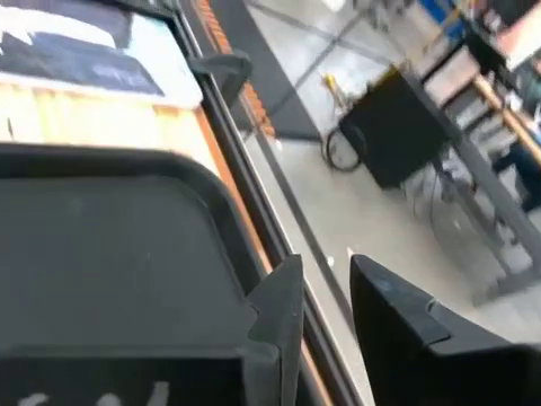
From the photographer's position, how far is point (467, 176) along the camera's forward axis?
2746mm

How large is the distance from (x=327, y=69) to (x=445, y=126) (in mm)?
1247

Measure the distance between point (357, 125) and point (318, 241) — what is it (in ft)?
2.997

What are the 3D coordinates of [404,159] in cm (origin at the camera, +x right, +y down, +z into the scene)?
(82.6, -26.7, 220.0)

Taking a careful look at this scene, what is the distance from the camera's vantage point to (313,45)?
10.114 ft

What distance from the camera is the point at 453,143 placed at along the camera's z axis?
2.113 meters

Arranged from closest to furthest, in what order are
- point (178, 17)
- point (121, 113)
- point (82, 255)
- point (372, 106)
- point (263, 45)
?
point (82, 255)
point (121, 113)
point (178, 17)
point (372, 106)
point (263, 45)

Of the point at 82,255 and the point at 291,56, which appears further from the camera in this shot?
the point at 291,56

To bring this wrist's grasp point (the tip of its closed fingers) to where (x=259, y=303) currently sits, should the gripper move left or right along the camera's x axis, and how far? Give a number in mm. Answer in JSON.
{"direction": "left", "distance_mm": 20}

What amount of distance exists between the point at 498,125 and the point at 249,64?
2.832 meters

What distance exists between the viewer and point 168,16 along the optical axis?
51.4 cm

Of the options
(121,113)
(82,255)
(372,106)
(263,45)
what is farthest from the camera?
(263,45)

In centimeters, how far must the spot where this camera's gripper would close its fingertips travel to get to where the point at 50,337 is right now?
22.4

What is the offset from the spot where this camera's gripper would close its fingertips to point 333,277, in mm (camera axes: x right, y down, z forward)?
(271, 325, 1549)

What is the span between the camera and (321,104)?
8.405 feet

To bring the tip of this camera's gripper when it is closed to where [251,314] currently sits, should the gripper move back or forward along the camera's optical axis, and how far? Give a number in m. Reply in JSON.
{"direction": "back", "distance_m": 0.039}

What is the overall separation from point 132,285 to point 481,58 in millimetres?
2992

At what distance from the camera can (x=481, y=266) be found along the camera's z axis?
2.582 m

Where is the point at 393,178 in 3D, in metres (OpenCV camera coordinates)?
(0.794, -0.155, 2.291)

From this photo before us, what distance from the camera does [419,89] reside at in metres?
2.101

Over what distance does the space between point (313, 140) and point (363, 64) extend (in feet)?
5.759

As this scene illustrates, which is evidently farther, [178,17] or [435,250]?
[435,250]

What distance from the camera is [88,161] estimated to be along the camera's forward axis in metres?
0.317

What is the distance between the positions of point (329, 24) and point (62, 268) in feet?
12.890

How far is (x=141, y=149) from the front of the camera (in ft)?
1.146

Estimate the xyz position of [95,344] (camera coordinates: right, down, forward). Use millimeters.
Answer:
(-121, 98, 260)

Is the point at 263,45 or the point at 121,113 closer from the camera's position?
the point at 121,113
